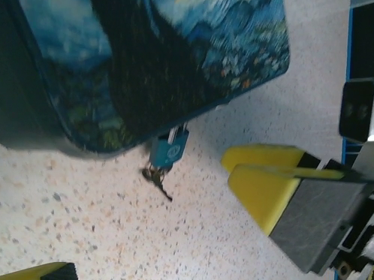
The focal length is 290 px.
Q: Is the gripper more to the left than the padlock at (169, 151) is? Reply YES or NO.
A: NO.
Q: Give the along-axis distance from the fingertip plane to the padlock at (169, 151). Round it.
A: Roughly 4 in.
